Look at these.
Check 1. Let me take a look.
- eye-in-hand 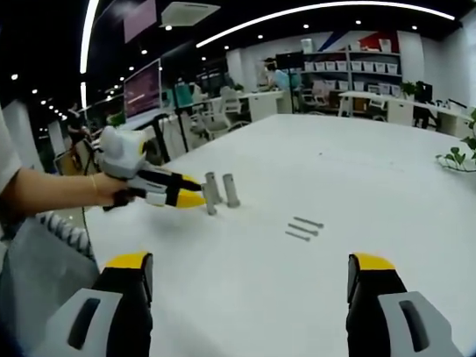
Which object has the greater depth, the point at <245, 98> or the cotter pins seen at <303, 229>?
the point at <245, 98>

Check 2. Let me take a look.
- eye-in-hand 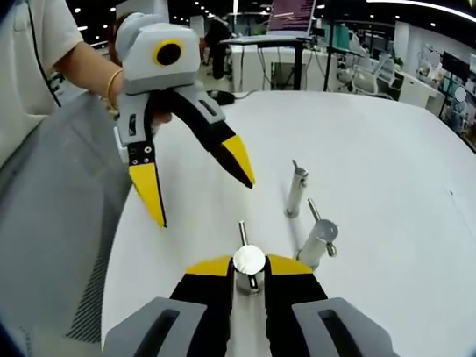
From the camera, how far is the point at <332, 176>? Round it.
25 cm

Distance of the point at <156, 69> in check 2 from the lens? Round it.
13 cm

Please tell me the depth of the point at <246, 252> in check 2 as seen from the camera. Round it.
11 cm

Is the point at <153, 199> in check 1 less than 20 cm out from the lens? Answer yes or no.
no

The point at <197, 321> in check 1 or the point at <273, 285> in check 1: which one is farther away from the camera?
the point at <273, 285> in check 1

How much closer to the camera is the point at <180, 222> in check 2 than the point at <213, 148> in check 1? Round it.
51 cm

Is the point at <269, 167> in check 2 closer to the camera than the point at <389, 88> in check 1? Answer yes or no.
yes

